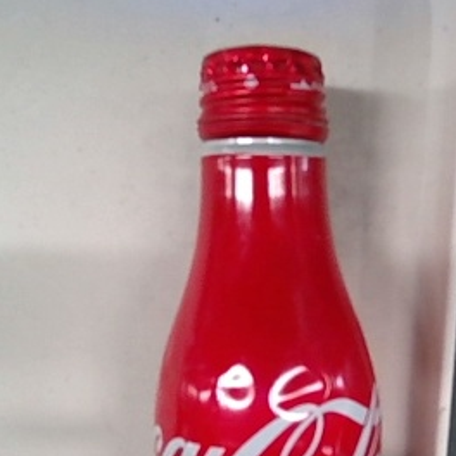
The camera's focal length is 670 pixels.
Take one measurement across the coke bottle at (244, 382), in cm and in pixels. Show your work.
Real size ≈ 4.8 cm
Opposite edges: (159, 382), (373, 382)
Size in the image = 373 − 159 = 214 px
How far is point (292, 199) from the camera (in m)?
0.14
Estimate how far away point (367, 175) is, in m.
0.18
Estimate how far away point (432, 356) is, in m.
0.19
